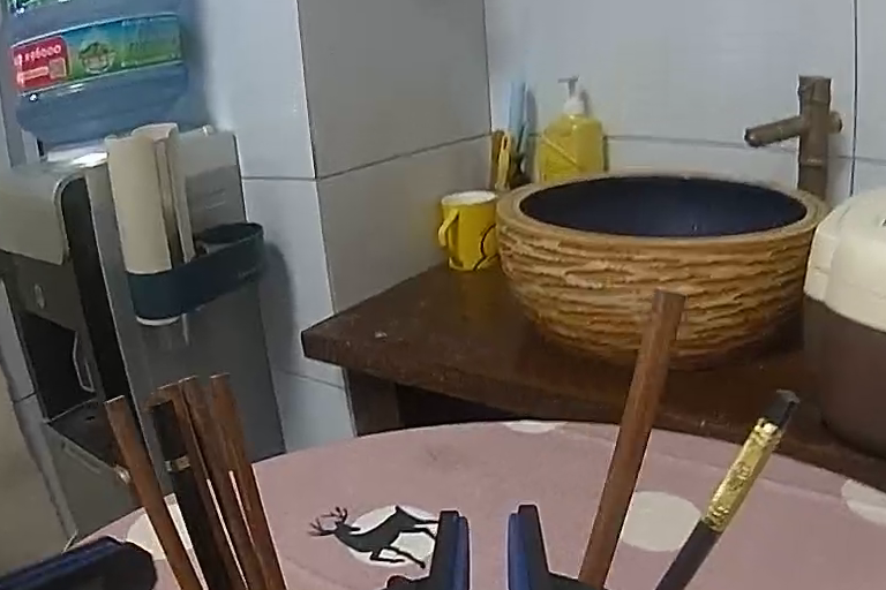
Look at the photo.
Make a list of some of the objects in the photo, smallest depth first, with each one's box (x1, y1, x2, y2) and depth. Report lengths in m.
woven basin sink: [498, 174, 825, 366]; 0.657 m
brown faucet: [744, 76, 842, 198]; 0.786 m
yellow soap bottle: [536, 77, 607, 182]; 1.014 m
yellow mug: [436, 190, 498, 272]; 1.039 m

